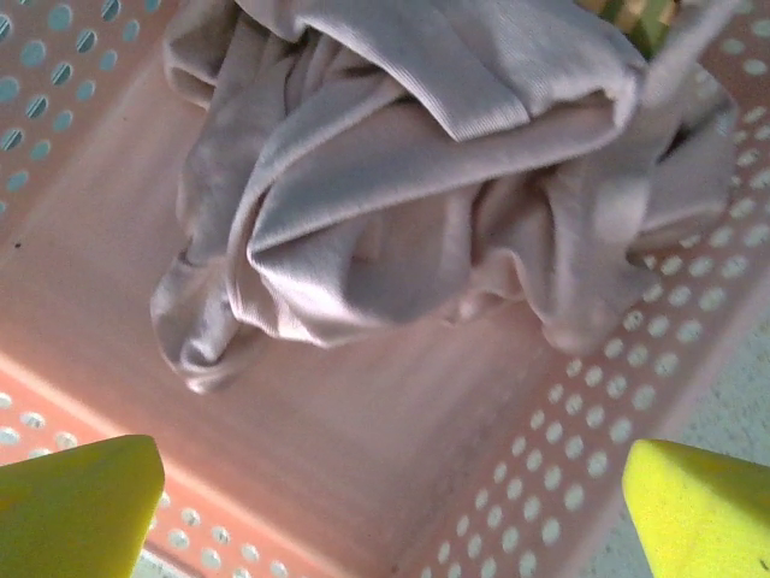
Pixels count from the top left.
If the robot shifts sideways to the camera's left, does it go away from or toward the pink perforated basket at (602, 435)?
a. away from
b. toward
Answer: a
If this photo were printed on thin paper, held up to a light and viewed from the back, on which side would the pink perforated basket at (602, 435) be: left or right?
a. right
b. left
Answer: b
